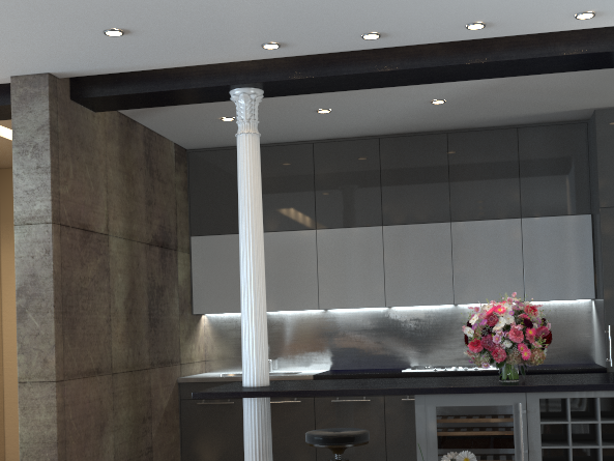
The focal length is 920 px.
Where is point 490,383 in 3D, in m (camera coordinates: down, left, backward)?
(0.92, -1.10, -5.44)

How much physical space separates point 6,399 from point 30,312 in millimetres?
3545

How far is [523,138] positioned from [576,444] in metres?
3.45

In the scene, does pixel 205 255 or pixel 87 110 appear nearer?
pixel 87 110

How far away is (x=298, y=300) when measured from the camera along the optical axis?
824 centimetres

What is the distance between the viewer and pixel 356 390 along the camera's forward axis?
538cm

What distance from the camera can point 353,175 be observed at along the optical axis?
8248mm

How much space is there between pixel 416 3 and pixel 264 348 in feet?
7.82

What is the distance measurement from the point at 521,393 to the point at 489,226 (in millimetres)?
2917

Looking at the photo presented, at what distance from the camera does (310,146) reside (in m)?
8.36

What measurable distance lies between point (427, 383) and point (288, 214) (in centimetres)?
305

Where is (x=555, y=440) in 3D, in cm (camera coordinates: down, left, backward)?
(126, -149, -541)

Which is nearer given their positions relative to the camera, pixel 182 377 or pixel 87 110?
pixel 87 110

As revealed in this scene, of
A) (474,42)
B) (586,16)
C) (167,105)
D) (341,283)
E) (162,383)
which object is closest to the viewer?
(586,16)

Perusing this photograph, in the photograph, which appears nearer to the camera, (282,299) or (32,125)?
(32,125)

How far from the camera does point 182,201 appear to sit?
8.39 metres

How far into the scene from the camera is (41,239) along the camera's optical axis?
19.3 feet

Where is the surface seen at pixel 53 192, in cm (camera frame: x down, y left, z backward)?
(-24, 162, -591)

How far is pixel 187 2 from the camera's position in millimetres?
4807

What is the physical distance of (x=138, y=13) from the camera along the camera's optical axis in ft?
16.2

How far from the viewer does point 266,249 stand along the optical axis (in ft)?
27.4

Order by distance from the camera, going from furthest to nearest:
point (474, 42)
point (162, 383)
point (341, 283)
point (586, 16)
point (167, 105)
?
1. point (341, 283)
2. point (162, 383)
3. point (167, 105)
4. point (474, 42)
5. point (586, 16)

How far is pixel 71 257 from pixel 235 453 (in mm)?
2608
